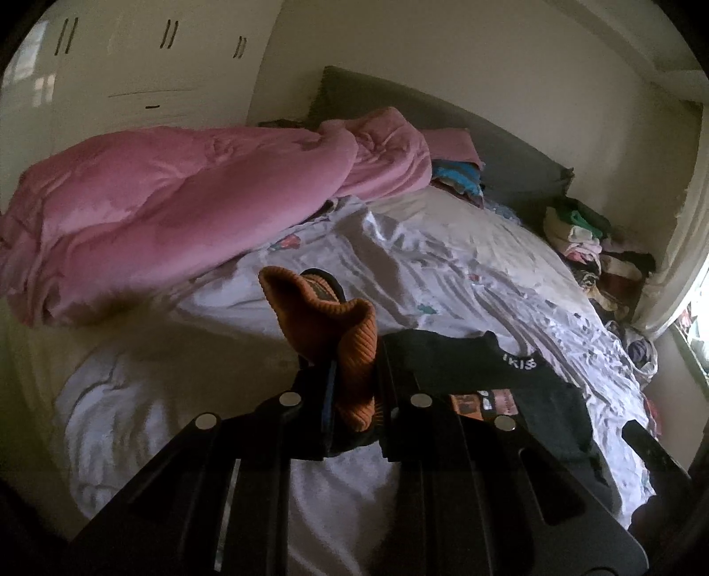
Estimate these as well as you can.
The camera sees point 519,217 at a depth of 177.0 cm.
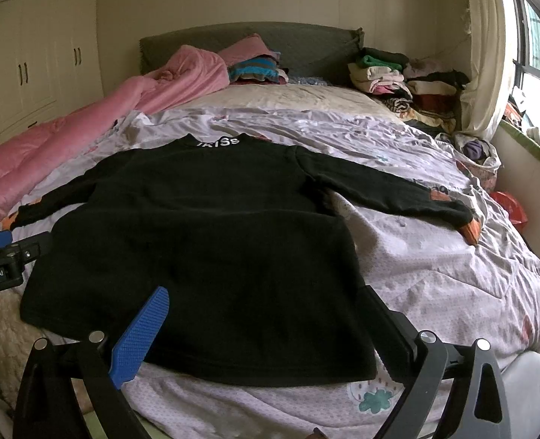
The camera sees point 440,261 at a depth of 22.7 cm.
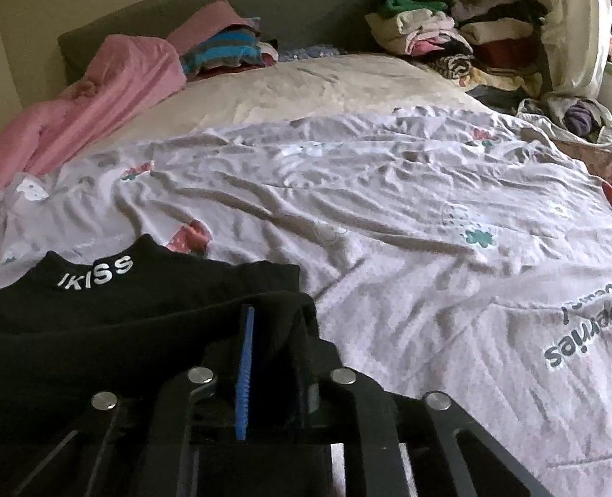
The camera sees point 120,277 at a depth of 24.4 cm.
